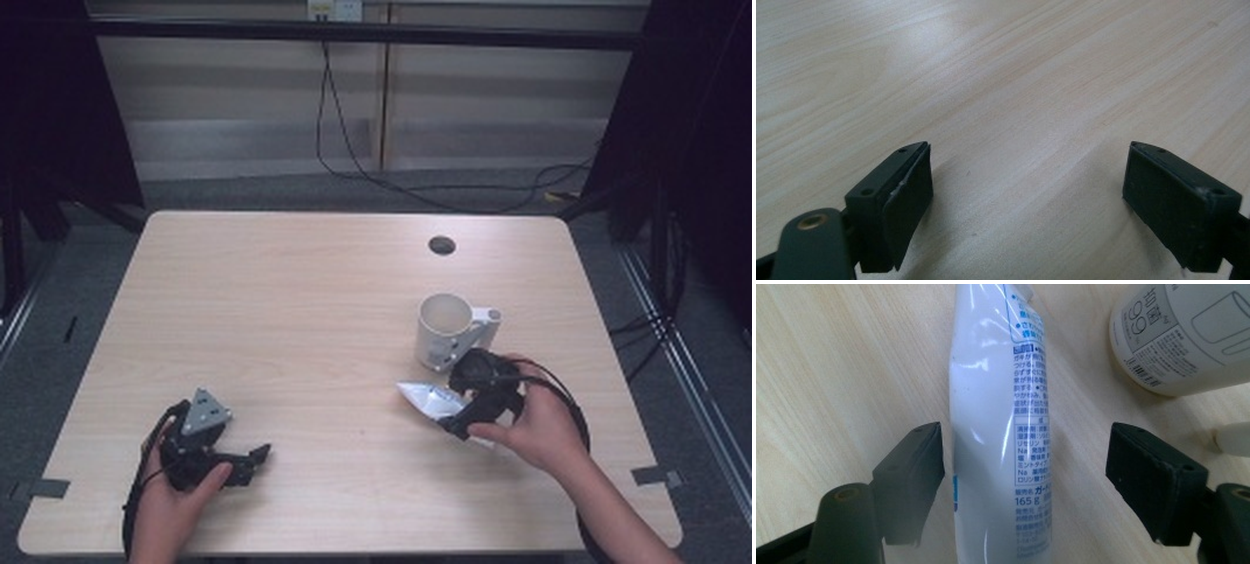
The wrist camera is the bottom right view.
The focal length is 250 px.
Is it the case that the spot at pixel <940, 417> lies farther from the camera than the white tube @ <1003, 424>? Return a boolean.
True

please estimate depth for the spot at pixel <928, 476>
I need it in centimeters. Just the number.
8.0

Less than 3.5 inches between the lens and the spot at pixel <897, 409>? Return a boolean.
False

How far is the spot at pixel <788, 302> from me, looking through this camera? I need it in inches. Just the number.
5.1

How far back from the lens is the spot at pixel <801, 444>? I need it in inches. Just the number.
4.9

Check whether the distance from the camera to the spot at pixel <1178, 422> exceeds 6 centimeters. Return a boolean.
True

